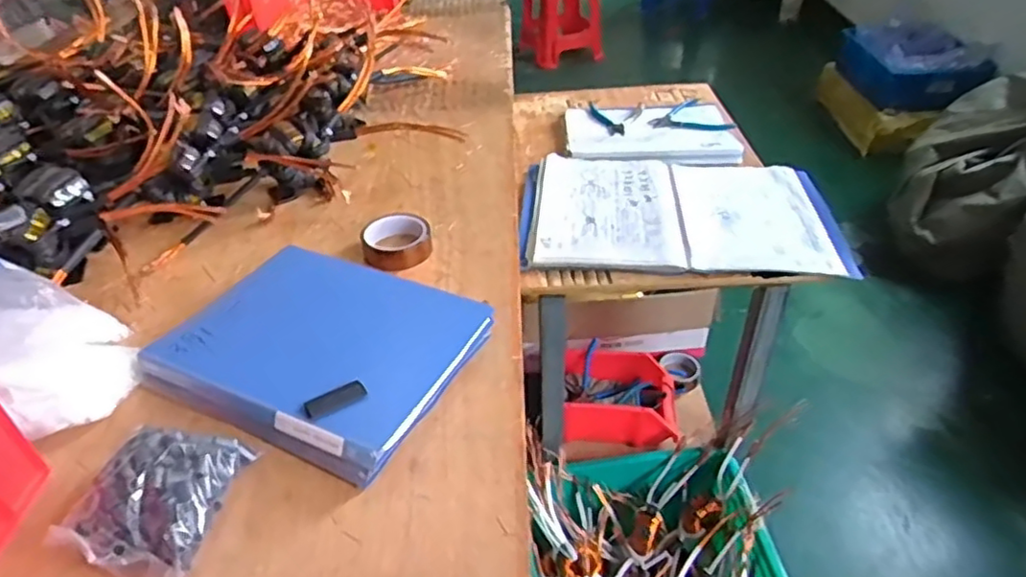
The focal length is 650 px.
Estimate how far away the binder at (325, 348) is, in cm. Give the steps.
Opposite edges: (141, 350), (385, 465)
Physical size: about 29.9 cm
Apparent size = sqrt((385 - 141)^2 + (465 - 350)^2) = 270 px
Depth = focal length * physical size / apparent size = 650 * 29.9 / 270 = 72.0 cm
